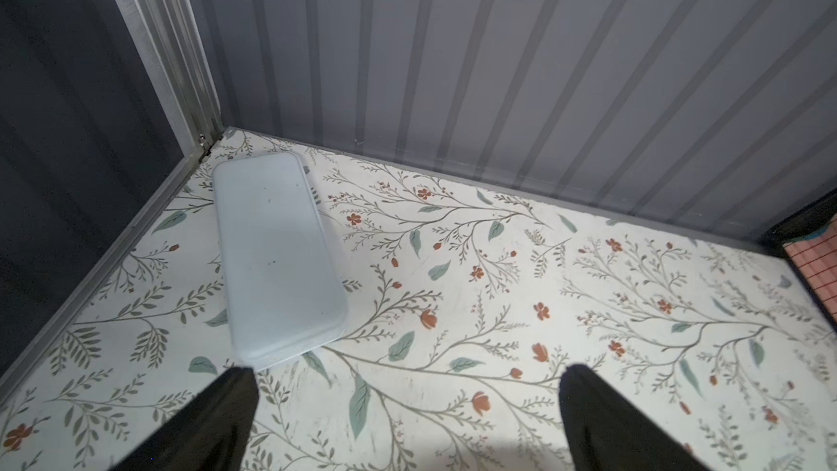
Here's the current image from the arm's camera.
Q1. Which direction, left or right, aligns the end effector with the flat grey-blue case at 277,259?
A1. Left.

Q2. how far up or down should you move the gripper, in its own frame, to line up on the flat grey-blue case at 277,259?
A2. Down by 3.1 in.

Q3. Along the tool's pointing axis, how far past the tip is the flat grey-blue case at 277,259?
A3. 6.3 in.

